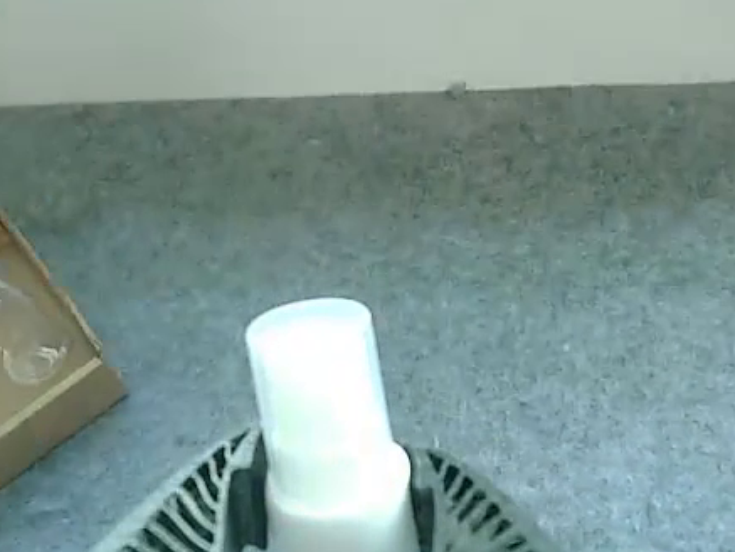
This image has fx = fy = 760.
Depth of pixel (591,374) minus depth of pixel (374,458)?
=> 28.4 cm behind.
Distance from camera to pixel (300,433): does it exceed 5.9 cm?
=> yes
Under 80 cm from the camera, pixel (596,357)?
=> yes
